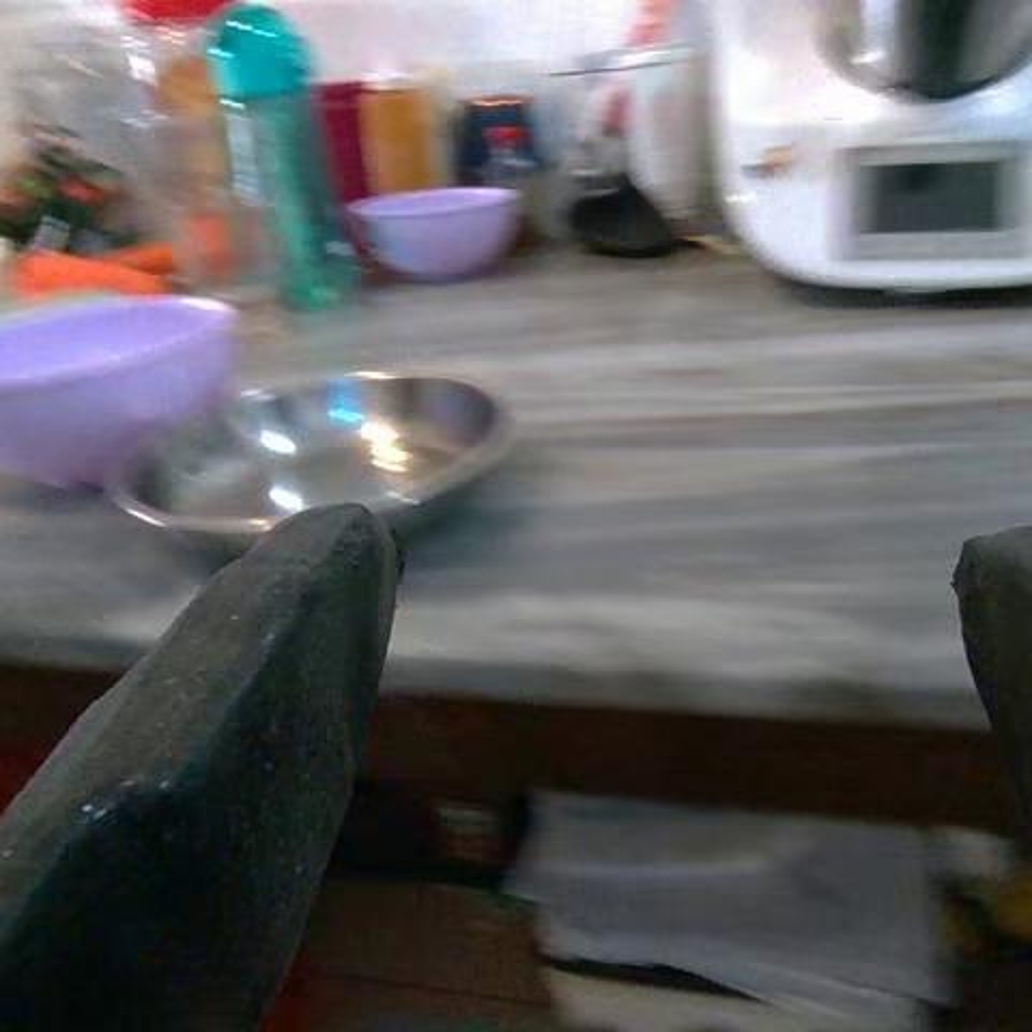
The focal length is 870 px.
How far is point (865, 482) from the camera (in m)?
0.34
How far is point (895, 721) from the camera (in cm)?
24.0
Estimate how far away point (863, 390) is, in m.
0.43
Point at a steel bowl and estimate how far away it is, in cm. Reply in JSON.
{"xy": [317, 448], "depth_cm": 38.6}
